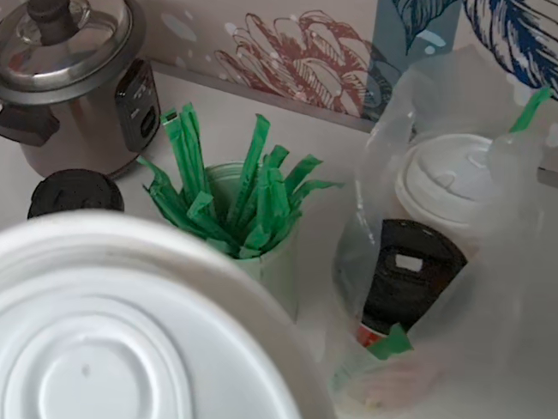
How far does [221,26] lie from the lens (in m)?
0.818

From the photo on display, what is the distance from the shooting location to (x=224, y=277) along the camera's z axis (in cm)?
9.9

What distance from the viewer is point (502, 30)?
0.685 meters

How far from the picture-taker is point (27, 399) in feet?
0.271

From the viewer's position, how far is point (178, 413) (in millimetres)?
90

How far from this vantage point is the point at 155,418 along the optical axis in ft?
0.291

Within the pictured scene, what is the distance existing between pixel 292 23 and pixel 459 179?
368 millimetres

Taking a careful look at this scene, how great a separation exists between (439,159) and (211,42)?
45.7 centimetres

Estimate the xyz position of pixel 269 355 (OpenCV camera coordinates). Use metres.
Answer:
(-0.003, 0.022, 0.098)

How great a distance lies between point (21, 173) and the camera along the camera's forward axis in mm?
748

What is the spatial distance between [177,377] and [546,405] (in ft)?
1.824

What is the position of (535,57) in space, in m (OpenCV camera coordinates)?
(0.244, -0.145, 0.692)

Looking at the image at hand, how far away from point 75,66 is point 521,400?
1.661 ft

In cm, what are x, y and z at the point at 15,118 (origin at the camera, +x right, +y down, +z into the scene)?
(-29.5, -9.6, 60.0)

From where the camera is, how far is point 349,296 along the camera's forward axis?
43.1 cm

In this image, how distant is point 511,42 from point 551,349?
0.288 meters

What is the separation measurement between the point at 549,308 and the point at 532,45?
245 millimetres

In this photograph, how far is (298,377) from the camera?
0.328ft
